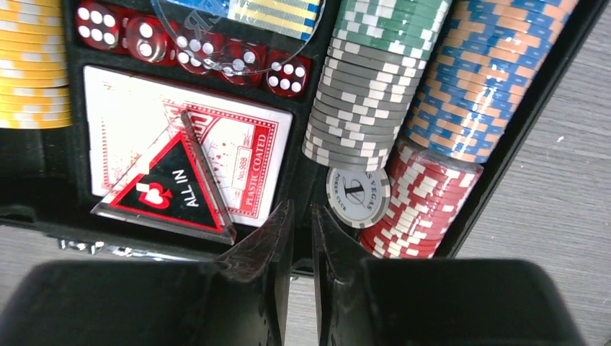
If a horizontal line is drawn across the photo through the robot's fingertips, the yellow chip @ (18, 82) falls above it.
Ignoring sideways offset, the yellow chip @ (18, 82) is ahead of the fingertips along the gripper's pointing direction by 18 millimeters.
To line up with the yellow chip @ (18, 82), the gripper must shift left.
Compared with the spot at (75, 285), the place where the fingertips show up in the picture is higher.
